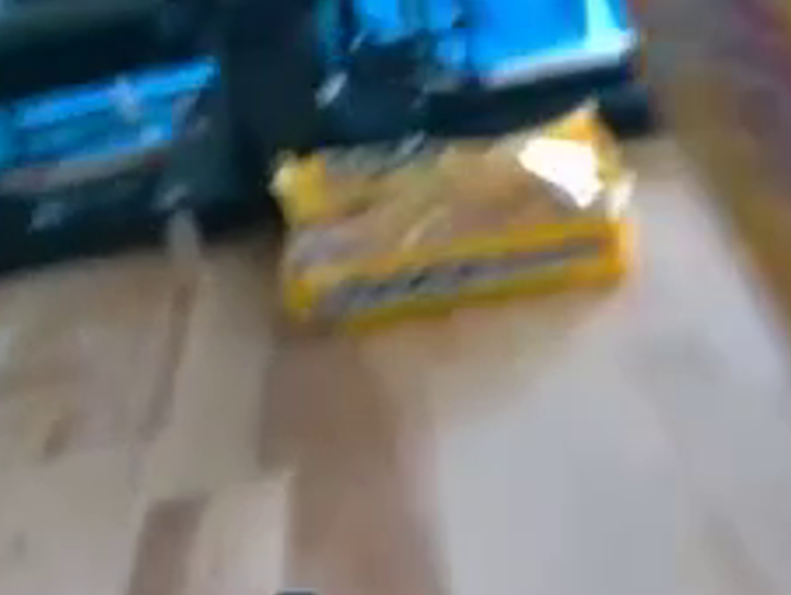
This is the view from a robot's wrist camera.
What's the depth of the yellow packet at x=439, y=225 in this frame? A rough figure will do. It's roughly 40 cm from the lens.
